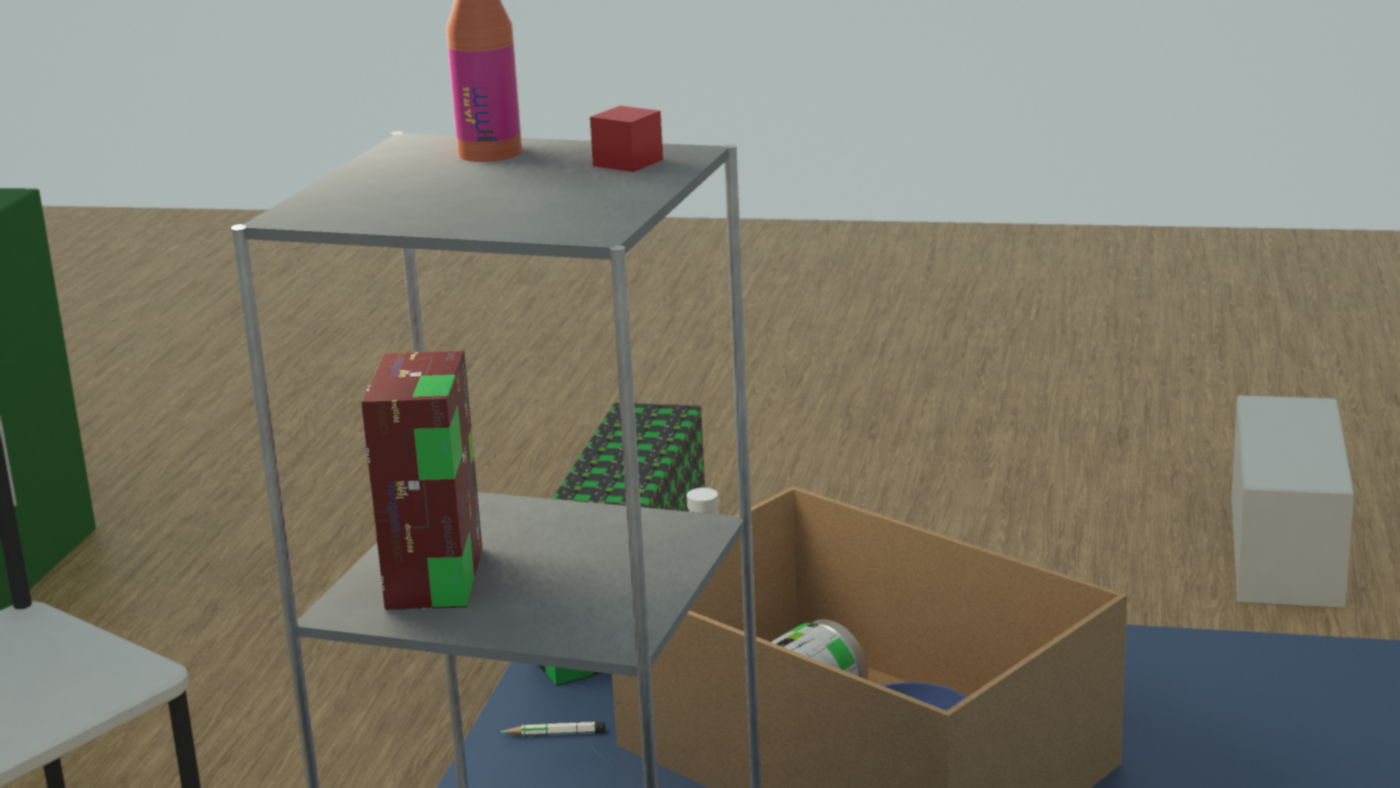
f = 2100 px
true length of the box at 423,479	19 centimetres.
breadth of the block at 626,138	5 centimetres.
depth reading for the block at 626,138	149 centimetres.
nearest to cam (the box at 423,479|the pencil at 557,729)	The box.
